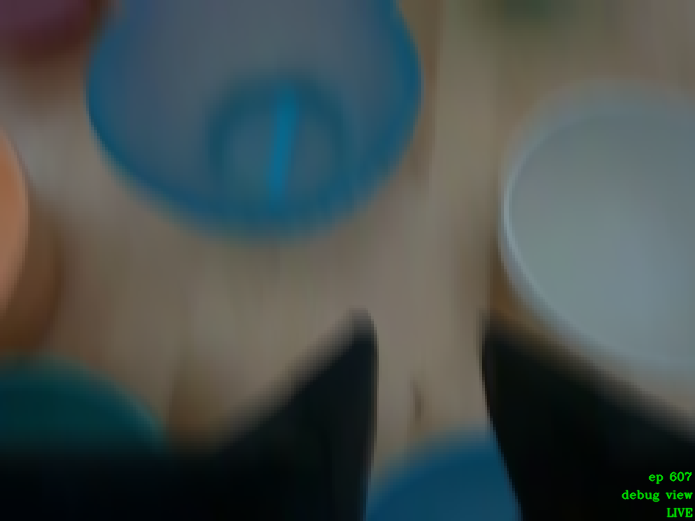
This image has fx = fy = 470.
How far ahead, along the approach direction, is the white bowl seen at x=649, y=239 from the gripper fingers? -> 181 mm.
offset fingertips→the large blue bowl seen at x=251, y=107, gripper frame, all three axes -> Left: 104 mm, up: 48 mm and forward: 231 mm.
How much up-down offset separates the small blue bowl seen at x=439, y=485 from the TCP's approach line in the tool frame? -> Down: 113 mm.
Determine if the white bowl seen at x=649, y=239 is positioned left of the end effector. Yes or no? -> No.
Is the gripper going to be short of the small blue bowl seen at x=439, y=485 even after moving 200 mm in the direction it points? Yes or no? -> No.
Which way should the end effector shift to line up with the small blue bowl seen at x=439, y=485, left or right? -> Right.
